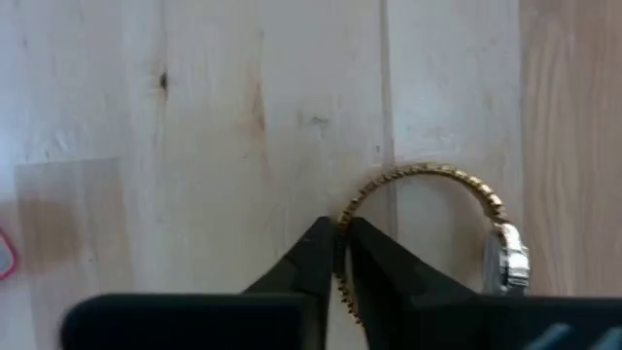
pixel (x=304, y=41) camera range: 97 mm
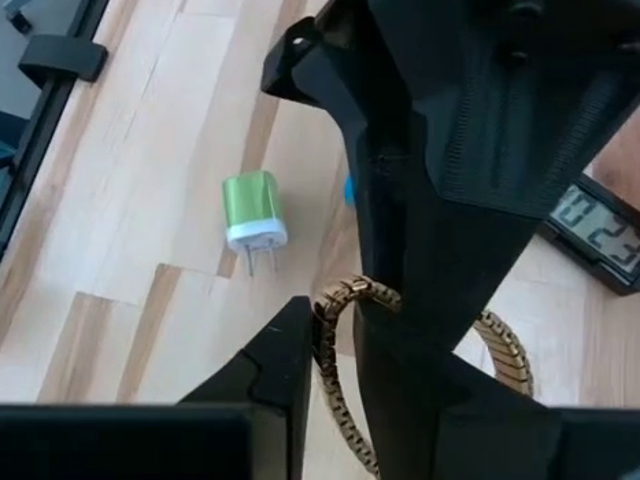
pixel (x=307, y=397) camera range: 86 mm
